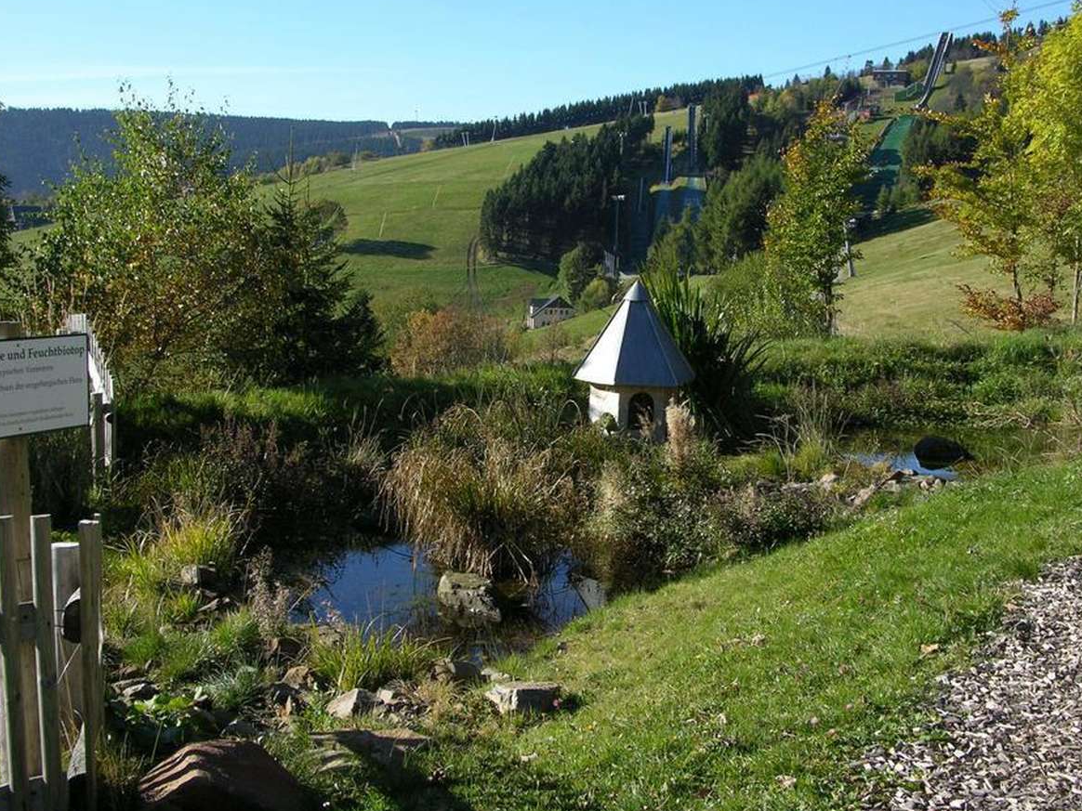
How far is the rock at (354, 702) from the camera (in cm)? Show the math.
Endpoints: (328, 714), (375, 694)
True span: about 29.9 cm
Apparent span = sqrt((375 - 328)^2 + (714 - 694)^2) = 51 px
Focal length: about 1040 px
Depth = focal length * true span / apparent span = 1040 * 29.9 / 51 = 609.7 cm
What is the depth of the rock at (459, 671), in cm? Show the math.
Endpoints: (432, 667), (480, 673)
True span: about 33.1 cm
Apparent span = sqrt((480 - 432)^2 + (673 - 667)^2) = 48 px
Depth = focal length * true span / apparent span = 1040 * 33.1 / 48 = 717.2 cm
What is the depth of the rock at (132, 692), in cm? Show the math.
Endpoints: (115, 694), (157, 687)
True span: about 23.4 cm
Apparent span = sqrt((157 - 115)^2 + (694 - 687)^2) = 43 px
Depth = focal length * true span / apparent span = 1040 * 23.4 / 43 = 566.0 cm
